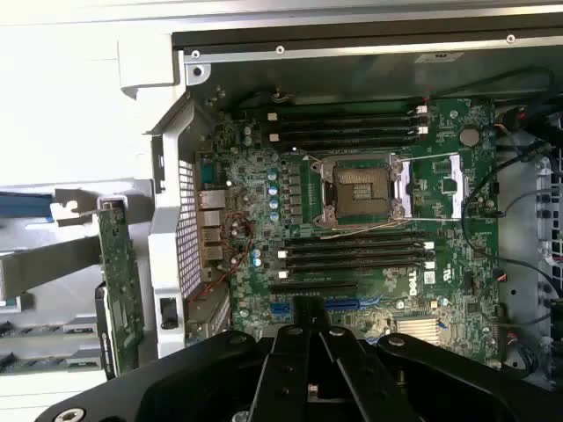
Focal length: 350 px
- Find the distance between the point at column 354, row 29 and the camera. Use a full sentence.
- The point at column 354, row 29 is at a depth of 20.2 centimetres.
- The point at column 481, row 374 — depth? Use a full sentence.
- In camera coordinates, the point at column 481, row 374 has a depth of 8.7 centimetres.
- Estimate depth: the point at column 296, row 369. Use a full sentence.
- Measured from the camera, the point at column 296, row 369 is 8.6 centimetres away.
